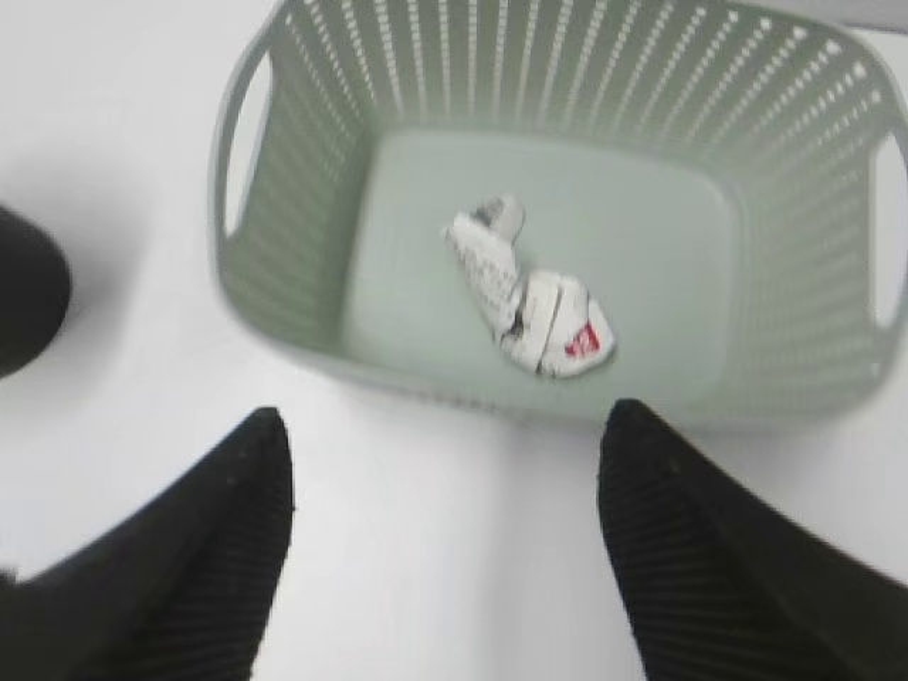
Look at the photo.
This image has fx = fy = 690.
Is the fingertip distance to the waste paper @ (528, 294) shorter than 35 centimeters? Yes.
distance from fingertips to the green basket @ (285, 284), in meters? Looks like 0.14 meters.
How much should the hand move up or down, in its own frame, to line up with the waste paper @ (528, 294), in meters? The gripper should go 0.03 meters down.
